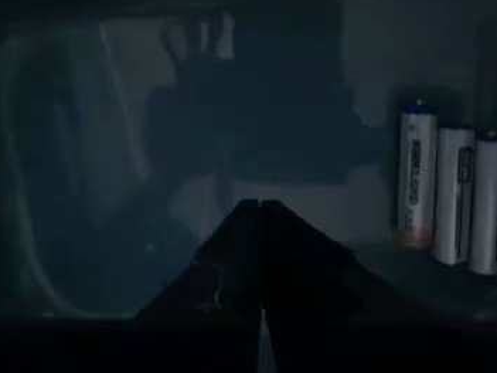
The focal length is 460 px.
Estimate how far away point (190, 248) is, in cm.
15.9
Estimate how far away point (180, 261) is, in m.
0.161
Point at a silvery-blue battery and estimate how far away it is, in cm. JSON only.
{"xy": [493, 146], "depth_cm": 13.3}
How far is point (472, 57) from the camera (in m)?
0.133
